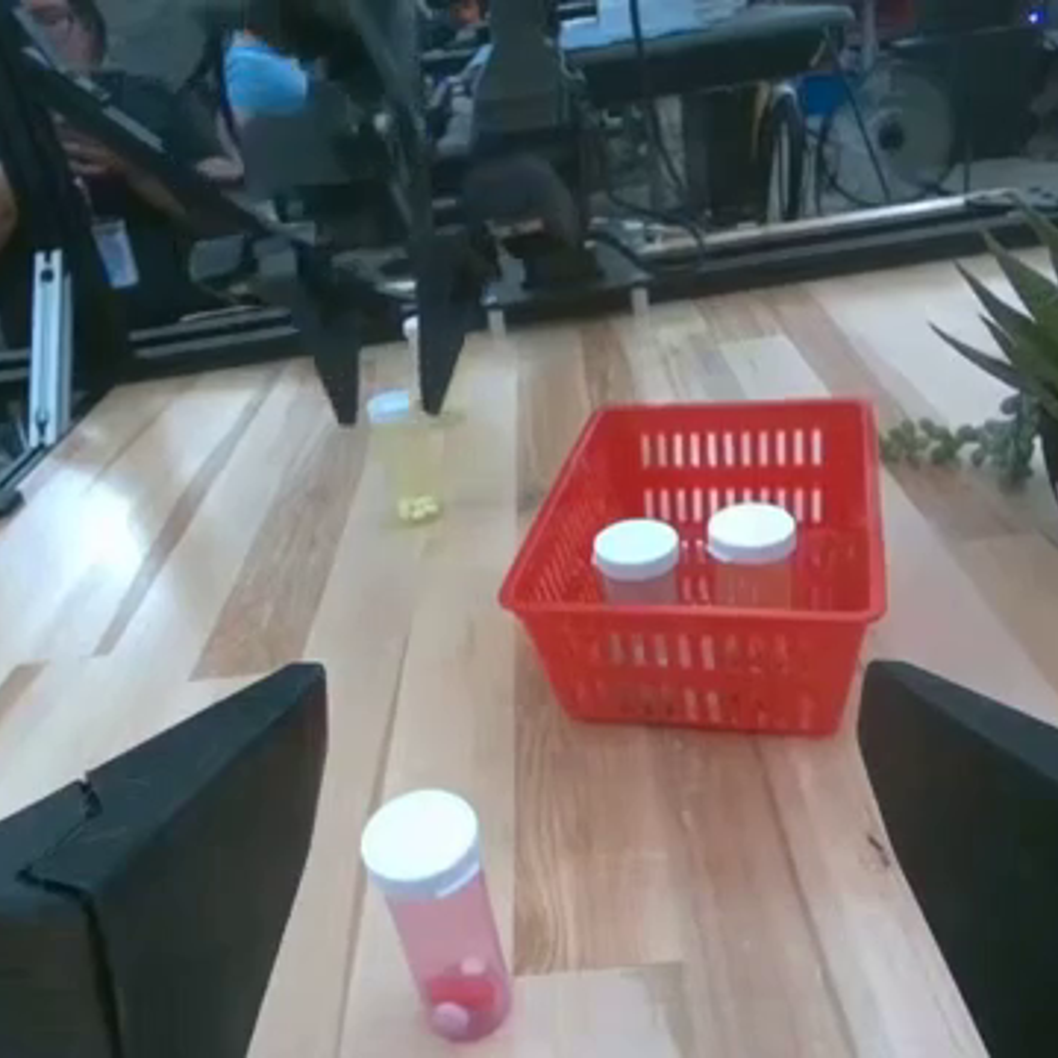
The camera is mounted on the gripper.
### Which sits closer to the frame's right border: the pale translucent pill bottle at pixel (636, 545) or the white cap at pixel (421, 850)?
the pale translucent pill bottle

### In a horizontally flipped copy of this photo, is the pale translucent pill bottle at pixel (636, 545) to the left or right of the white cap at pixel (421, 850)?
left

